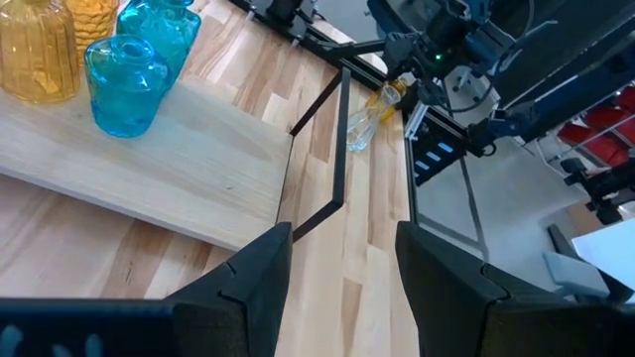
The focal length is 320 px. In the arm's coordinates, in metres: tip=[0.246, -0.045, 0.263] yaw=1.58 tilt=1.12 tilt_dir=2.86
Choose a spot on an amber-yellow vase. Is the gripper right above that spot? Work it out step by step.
Amber-yellow vase: pixel (91, 31)
Where the gripper would land: below the picture
Gap right in the picture ~ -0.180 m
Gap up in the picture ~ 0.261 m
Picture right, in the arm's axes = (cos(yaw), sin(yaw)) = (cos(1.58), sin(1.58)) = (-0.009, 1.000)
Picture up, in the arm's axes = (-sin(yaw), cos(yaw)) = (-1.000, -0.009)
Move = gap right * picture right + gap up * picture up = -0.180 * (-0.009, 1.000) + 0.261 * (-1.000, -0.009) = (-0.259, -0.182) m
Goal = tip + move = (0.246, -0.045) + (-0.259, -0.182) = (-0.013, -0.227) m
Distance to move = sqrt((-0.259)**2 + (-0.182)**2) = 0.317 m
Lined up (within 0.02 m)? 0.317 >= 0.02, so no
